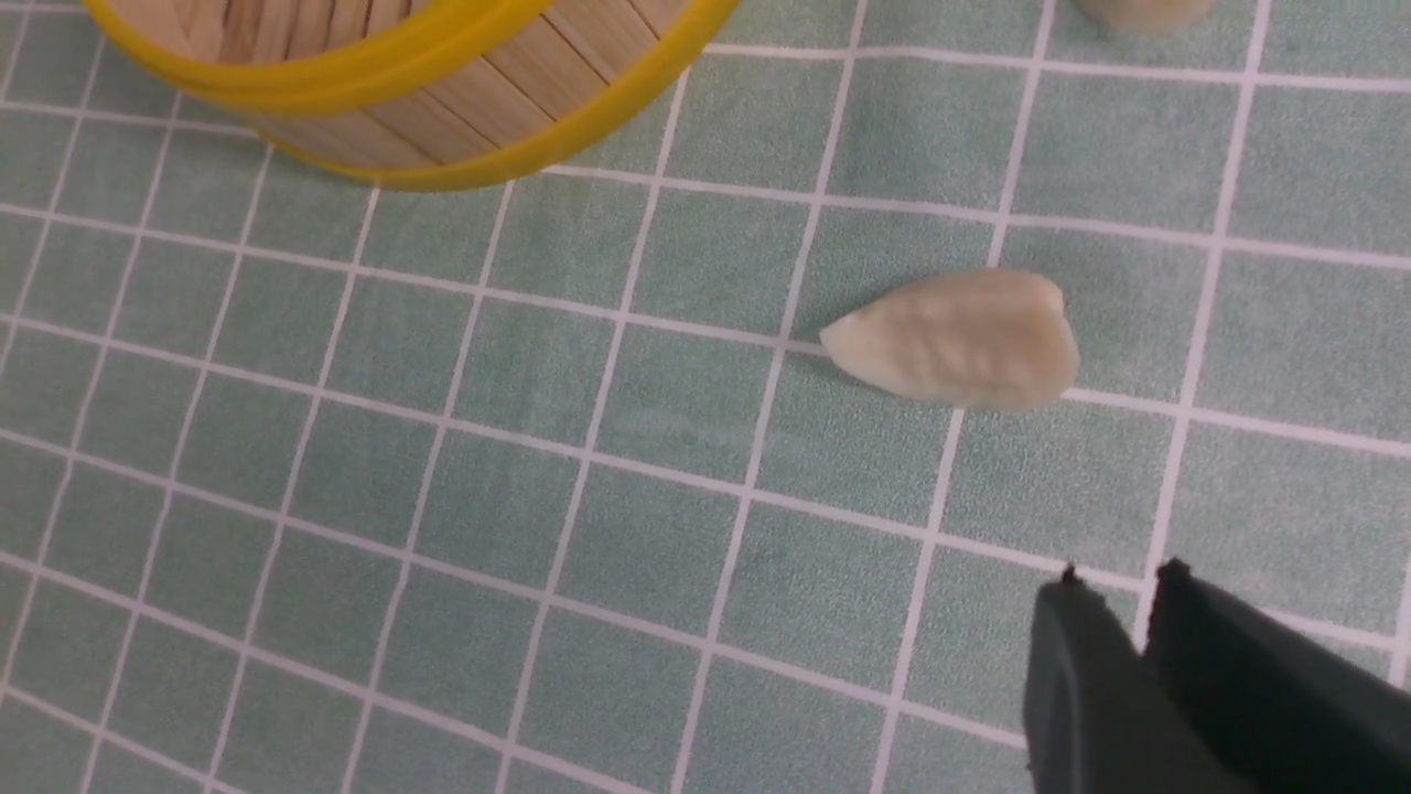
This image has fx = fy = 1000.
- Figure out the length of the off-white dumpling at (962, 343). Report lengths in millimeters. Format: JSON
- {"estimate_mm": 59}
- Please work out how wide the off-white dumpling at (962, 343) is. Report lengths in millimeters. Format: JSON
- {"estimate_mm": 32}
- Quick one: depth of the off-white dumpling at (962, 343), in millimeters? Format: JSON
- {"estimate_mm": 229}
